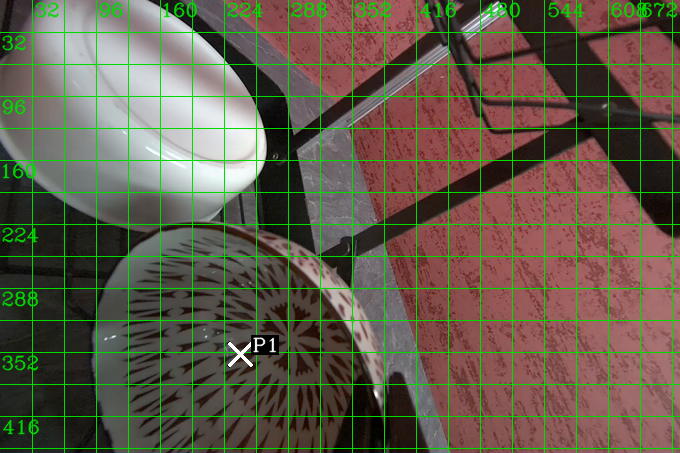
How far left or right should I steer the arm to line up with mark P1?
left by 62 mm
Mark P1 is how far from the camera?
132 mm
